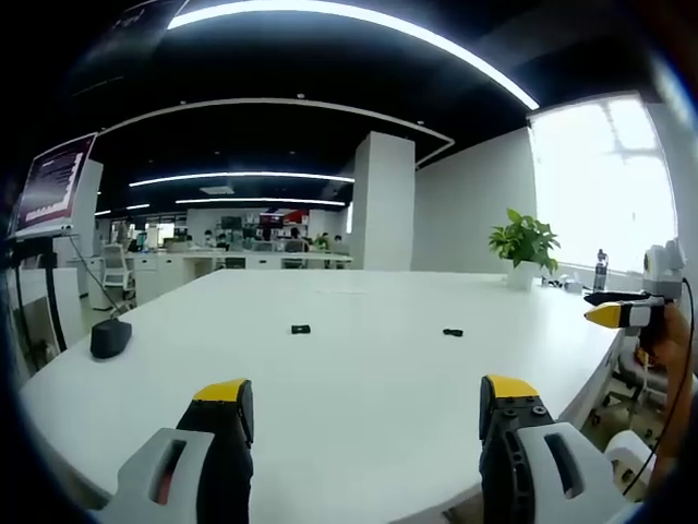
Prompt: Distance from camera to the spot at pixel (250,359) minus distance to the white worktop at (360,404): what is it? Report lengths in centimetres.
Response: around 5.8 centimeters

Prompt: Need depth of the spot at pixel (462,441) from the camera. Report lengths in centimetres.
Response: around 12.7 centimeters

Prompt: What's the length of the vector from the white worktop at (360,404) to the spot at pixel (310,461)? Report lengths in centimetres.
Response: around 7.6 centimeters

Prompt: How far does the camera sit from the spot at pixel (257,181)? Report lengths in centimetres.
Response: around 494.1 centimeters

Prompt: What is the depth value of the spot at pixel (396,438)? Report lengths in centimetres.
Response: around 13.8 centimeters

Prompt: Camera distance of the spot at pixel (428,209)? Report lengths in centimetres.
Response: around 392.1 centimeters

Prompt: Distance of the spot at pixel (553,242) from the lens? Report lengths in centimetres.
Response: around 79.3 centimeters

